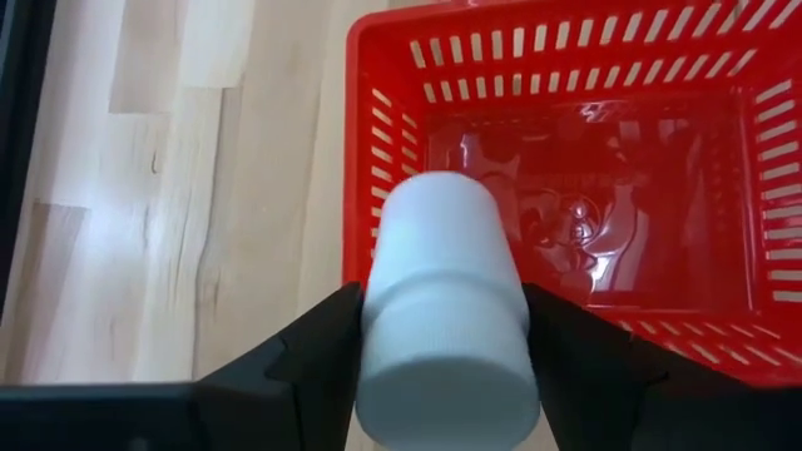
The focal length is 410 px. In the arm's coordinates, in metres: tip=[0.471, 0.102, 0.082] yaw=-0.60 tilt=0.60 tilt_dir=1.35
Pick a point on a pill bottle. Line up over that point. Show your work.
Pill bottle: at (441, 315)
Where the gripper would land: (442, 299)
Gap right in the picture: about 0.005 m
Gap up in the picture: about -0.004 m
Picture right, in the arm's axes = (cos(yaw), sin(yaw)) = (cos(-0.60), sin(-0.60)) = (0.825, -0.565)
Picture up, in the arm's axes = (-sin(yaw), cos(yaw)) = (0.565, 0.825)
Move = gap right * picture right + gap up * picture up = 0.005 * (0.825, -0.565) + (-0.004) * (0.565, 0.825) = (0.002, -0.006) m
New position = tip + move = (0.471, 0.102) + (0.002, -0.006) = (0.473, 0.096) m
Distance to move = sqrt(0.002^2 + (-0.006)^2) = 0.006 m
Lined up before the move (within 0.02 m)? 0.006 < 0.02, so yes
